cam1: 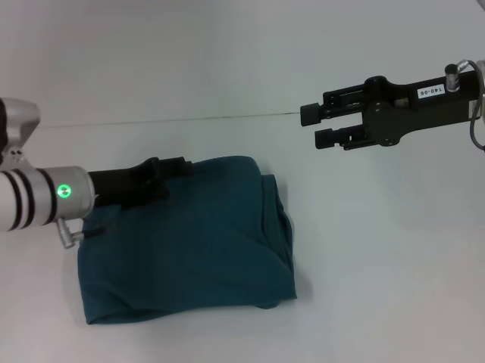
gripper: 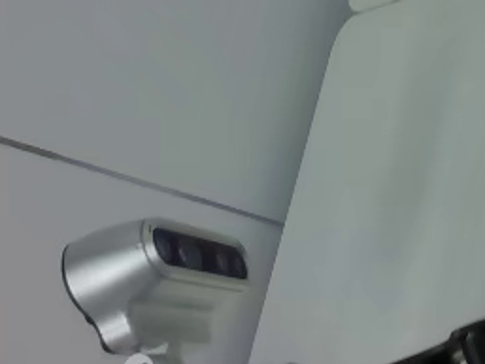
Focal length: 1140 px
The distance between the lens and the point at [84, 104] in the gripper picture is eighty-six centimetres.
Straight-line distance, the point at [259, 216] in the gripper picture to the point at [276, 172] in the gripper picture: four centimetres.
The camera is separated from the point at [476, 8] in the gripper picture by seventy-one centimetres.
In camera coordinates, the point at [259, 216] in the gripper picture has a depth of ninety-one centimetres.
